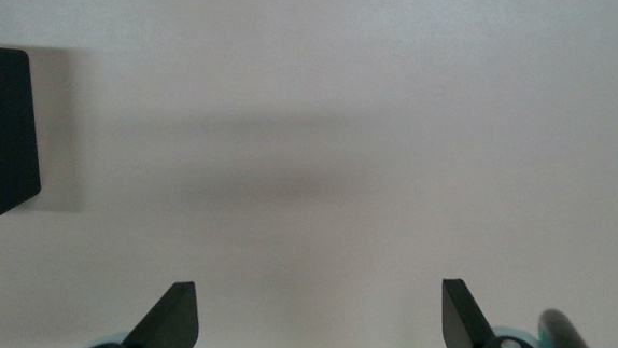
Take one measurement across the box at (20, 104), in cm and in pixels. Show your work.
Actual size ≈ 22.3 cm
Endpoints: (20, 50), (20, 204)
Apparent size = 204 - 50 = 154 px
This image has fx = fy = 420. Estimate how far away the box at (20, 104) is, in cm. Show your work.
Depth = focal length × actual size / apparent size = 420 × 22.3 / 154 = 60.8 cm
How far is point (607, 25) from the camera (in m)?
0.563
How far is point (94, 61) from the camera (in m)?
0.614
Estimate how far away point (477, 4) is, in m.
0.568
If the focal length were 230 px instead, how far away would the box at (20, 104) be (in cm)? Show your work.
Depth = focal length × actual size / apparent size = 230 × 22.3 / 154 = 33.3 cm
